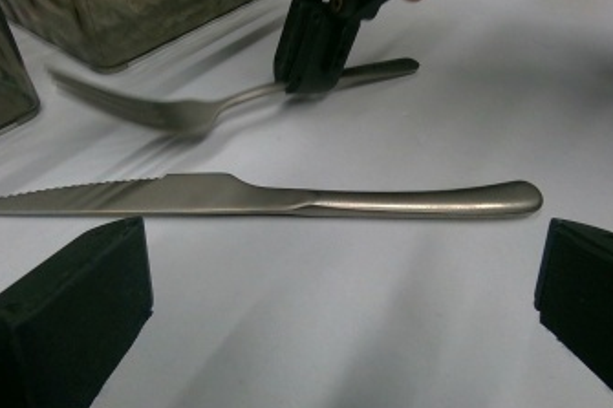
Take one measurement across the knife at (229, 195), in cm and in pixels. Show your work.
Physical size ~ 21.7 cm
Edges: (15, 194), (540, 197)
Apparent size = sqrt((540 - 15)**2 + (197 - 194)**2) = 525 px
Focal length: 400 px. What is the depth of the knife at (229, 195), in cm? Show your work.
Depth = focal length * physical size / apparent size = 400 * 21.7 / 525 = 16.5 cm
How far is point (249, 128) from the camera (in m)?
0.187
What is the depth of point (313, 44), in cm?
17.6
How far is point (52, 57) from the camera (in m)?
0.199
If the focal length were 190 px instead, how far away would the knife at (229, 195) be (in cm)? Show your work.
Depth = focal length * physical size / apparent size = 190 * 21.7 / 525 = 7.9 cm
